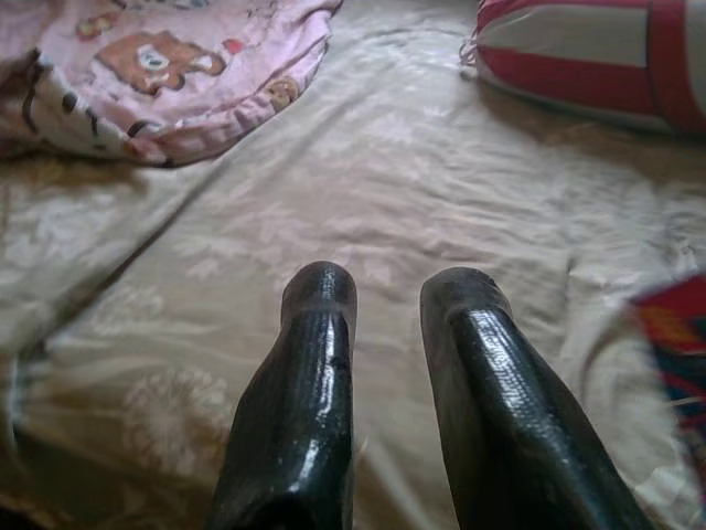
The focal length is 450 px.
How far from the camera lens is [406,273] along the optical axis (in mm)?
459

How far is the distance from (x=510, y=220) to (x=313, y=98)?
38.3 cm

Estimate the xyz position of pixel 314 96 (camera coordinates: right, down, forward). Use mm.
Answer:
(-61, -280, 730)

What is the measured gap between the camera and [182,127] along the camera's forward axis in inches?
22.11

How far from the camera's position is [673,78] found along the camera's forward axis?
2.081 ft

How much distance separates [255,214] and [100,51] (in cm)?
49.1

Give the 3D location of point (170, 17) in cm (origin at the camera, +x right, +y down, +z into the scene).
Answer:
(-36.8, -50.6, 89.7)

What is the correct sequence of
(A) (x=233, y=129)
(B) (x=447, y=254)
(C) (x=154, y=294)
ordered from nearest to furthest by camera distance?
(C) (x=154, y=294)
(B) (x=447, y=254)
(A) (x=233, y=129)

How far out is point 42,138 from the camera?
0.524 meters

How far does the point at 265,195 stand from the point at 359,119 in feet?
0.802

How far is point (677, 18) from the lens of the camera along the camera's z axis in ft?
2.010

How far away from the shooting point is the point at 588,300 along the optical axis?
445 millimetres

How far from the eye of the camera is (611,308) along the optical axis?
0.439 m

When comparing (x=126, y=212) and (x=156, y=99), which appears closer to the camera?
(x=126, y=212)

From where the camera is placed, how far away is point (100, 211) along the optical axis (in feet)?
1.596

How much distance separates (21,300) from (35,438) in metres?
0.120

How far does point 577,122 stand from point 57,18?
0.948 meters

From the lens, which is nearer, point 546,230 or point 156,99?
point 546,230

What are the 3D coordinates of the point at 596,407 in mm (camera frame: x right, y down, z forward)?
(202, 117, 365)

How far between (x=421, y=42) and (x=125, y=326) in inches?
34.36

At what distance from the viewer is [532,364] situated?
6.4 centimetres

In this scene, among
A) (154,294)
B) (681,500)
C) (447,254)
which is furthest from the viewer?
(447,254)

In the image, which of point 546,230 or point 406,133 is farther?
point 406,133
